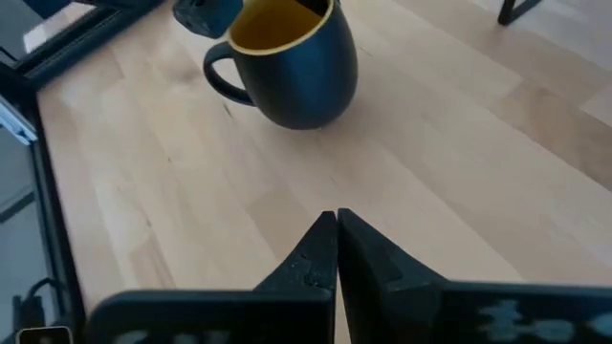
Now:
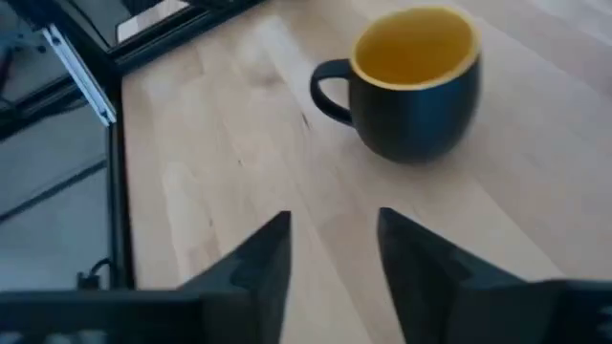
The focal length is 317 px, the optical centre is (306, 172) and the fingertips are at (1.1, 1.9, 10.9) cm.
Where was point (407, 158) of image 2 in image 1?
[307, 123]
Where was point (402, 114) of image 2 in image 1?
[284, 78]
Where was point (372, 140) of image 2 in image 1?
[273, 114]
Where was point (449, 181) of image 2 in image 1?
[351, 141]
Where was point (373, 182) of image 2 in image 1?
[291, 155]
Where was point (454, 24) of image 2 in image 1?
out of view
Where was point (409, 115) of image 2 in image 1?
[290, 78]
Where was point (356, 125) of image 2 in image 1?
[256, 103]
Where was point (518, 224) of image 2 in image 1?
[417, 175]
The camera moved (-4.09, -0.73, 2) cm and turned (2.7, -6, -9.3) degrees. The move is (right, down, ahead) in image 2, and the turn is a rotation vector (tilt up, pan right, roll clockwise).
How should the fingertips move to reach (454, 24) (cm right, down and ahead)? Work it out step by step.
Match in image 1: out of view, so can't triangulate
Depth ≈ 22.7 cm
Right of the camera ≈ 10.8 cm
Down from the camera ≈ -10.7 cm
From the fingertips = (right, down, depth) − fingertips = (10.8, -10.7, 22.7) − (1.1, 1.9, 10.9) = (9.7, -12.6, 11.8) cm
If I closed now, would that point be between the fingertips? no
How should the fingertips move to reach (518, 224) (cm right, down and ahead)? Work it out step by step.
Match in image 1: (417, 175)
Lens distortion: small
Without the rotation = (417, 175) rotated by (-2.7, 6, 9.3) degrees = (453, 212)
Shift in x = 453 − 518 = -65 px
Pixels from centre = 453 − 306 = 147 px
Depth = (focal length × move right − pixels from centre × move ahead) ÷ shift = (317 × (-4.09) − 147 × 2) ÷ (-65) = (-1296.53 − 294) ÷ (-65) = -1590.53 ÷ (-65) = 24.5 cm
Right of the camera ≈ 16.6 cm
Down from the camera ≈ 4.1 cm
From the fingertips = (right, down, depth) − fingertips = (16.6, 4.1, 24.5) − (1.1, 1.9, 10.9) = (15.5, 2.2, 13.6) cm
If I closed now, would that point be between the fingertips? no
